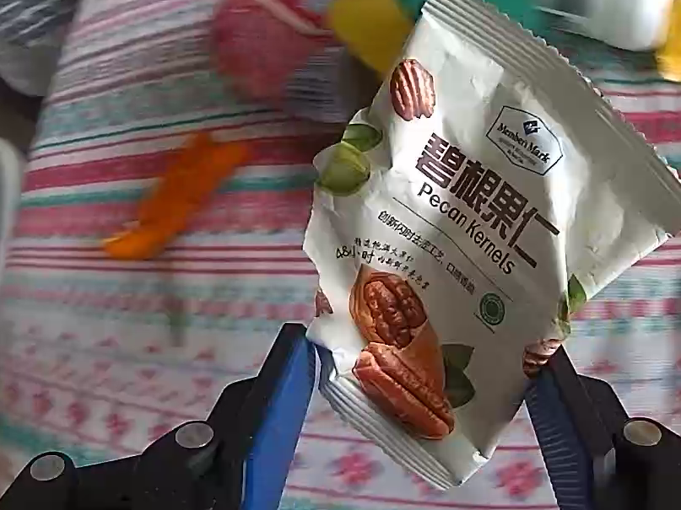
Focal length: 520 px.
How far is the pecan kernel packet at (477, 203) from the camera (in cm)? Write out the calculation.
Physical span: about 8.9 cm
Edge pixels: (328, 376), (585, 79)
Apparent span = sqrt((585 - 328)^2 + (376 - 79)^2) = 393 px
Depth = focal length * physical span / apparent span = 520 * 8.9 / 393 = 11.8 cm
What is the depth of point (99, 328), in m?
0.21
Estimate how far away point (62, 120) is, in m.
0.27
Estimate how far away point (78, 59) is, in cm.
28.8
